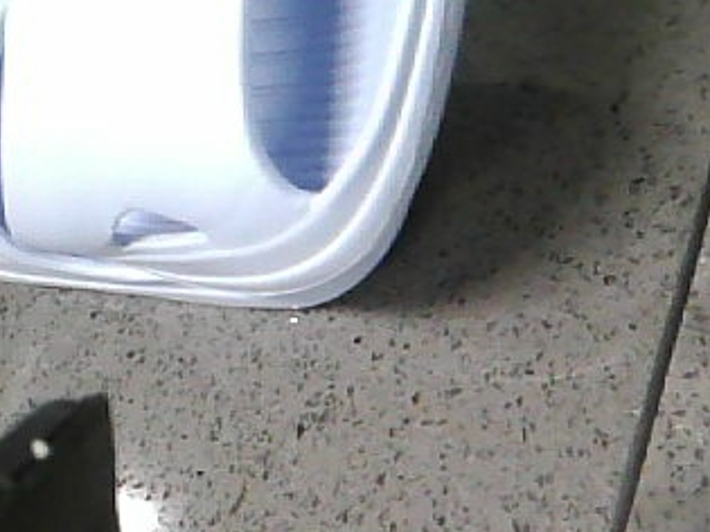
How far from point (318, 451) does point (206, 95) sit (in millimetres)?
103

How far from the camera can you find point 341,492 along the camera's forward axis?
285mm

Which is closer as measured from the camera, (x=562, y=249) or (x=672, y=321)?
(x=672, y=321)

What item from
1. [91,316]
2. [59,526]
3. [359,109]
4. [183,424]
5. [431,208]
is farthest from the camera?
[91,316]

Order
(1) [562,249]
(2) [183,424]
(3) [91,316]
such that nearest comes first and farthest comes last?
(1) [562,249], (2) [183,424], (3) [91,316]

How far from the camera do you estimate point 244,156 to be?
23.7 cm

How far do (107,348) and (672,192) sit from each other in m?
0.181

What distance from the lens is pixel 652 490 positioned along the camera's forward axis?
24.1cm

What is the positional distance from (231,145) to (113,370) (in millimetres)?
131

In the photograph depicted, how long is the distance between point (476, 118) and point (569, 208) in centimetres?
4.2

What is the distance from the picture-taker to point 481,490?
10.36 inches

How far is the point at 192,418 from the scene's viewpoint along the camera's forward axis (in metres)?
0.320

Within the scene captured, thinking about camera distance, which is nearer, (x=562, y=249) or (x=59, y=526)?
(x=59, y=526)

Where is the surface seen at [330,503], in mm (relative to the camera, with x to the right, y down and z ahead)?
(-6, 59, 285)

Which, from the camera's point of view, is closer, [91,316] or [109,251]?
[109,251]

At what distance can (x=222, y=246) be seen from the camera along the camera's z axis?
0.861 ft

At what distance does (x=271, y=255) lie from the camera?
0.849 ft

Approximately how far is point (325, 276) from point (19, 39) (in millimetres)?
94

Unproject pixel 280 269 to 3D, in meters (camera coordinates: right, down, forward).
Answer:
(-0.018, 0.001, 0.264)

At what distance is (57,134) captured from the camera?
265mm

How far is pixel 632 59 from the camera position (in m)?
0.280

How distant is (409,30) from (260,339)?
12.5 centimetres

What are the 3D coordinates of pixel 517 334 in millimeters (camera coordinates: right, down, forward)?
(40, 17, 272)
